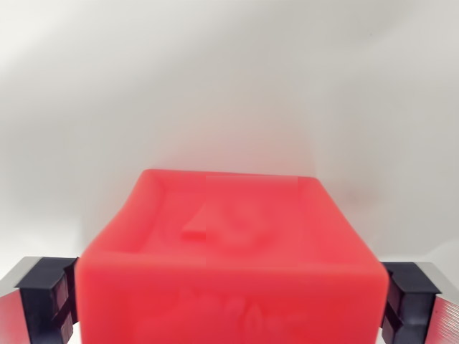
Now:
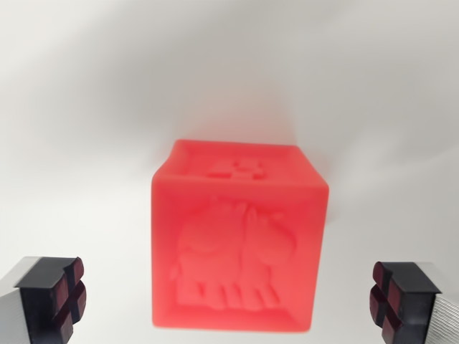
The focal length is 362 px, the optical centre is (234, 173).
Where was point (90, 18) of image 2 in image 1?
out of view
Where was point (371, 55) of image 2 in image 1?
[428, 48]
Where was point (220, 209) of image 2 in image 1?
[199, 309]
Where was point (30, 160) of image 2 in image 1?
out of view
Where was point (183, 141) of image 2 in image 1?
[154, 172]
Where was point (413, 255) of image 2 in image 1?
out of view
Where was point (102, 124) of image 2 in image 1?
[37, 148]
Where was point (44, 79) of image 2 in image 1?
out of view
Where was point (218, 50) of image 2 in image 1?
[202, 41]
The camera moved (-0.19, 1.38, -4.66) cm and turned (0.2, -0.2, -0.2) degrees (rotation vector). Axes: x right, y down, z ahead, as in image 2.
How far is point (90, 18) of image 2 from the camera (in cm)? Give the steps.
In image 1: out of view, so can't triangulate
Estimated depth ~ 14.2 cm
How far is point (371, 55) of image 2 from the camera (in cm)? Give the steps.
In image 1: (428, 48)
Lens distortion: small
Corrected for the turn = (428, 48) rotated by (-0.2, 0.2, 0.2) degrees = (430, 50)
Disparity in x = 430 - 371 = 59 px
Pixels from centre = 430 - 234 = 196 px
Depth = (focal length * move right - pixels from centre * move ahead) / disparity = (362 * (-0.19) - 196 * (-4.66)) / 59 = (-68.78 - (-913.36)) / 59 = 844.58 / 59 = 14.3 cm
